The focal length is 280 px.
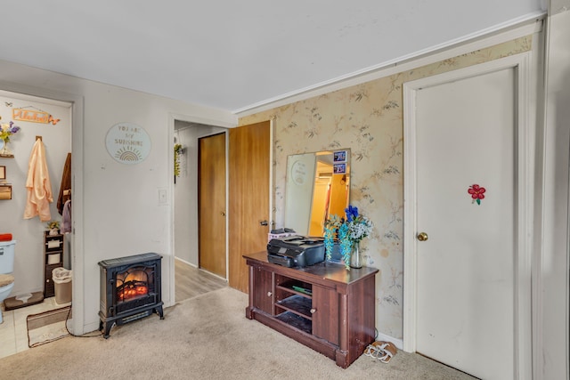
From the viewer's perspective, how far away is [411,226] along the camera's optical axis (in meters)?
2.18

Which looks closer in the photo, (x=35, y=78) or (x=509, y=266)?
(x=509, y=266)

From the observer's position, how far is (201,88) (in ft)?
9.26

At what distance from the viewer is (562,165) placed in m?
1.54

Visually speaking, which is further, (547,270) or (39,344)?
(39,344)

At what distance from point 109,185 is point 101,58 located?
1.15 m

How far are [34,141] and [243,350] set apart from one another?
3369 mm

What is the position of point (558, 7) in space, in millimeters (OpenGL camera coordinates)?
(1486, 991, -1513)

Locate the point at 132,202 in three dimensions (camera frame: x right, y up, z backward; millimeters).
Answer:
(-1559, -127, -2846)

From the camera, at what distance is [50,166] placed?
11.1ft

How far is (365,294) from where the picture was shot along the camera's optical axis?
7.31 feet

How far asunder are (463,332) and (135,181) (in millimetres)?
3146

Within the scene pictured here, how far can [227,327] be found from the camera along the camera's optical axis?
8.54 feet

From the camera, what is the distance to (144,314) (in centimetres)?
267

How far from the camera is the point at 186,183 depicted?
4762 mm

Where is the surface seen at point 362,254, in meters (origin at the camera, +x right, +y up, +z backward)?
(0.69, -0.57, -2.46)

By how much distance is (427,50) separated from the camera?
2023 mm

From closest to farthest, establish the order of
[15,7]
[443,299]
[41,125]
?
1. [15,7]
2. [443,299]
3. [41,125]

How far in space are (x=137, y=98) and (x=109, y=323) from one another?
7.11ft

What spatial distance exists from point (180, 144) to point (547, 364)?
500 centimetres

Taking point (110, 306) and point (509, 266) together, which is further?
point (110, 306)

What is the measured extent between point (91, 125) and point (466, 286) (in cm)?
339

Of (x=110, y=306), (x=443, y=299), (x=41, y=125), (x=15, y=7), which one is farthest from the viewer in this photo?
(x=41, y=125)
